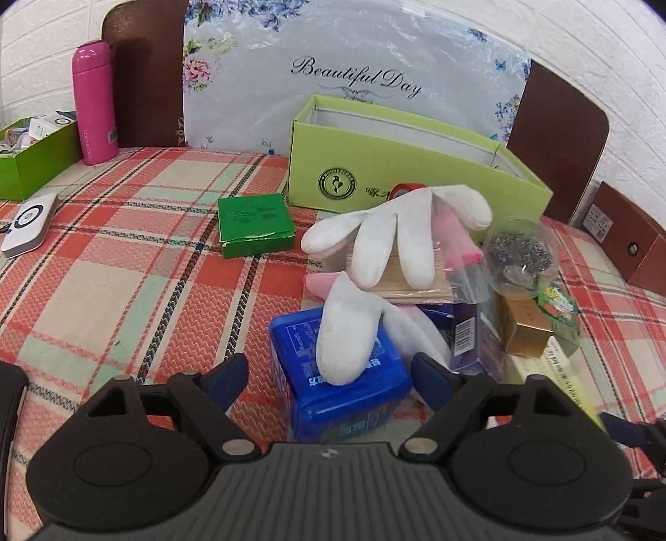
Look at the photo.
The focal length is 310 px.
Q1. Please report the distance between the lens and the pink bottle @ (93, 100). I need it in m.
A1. Roughly 0.288 m

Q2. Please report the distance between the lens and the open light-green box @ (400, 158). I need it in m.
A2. Roughly 0.259 m

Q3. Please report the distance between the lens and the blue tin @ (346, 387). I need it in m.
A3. Roughly 0.124 m

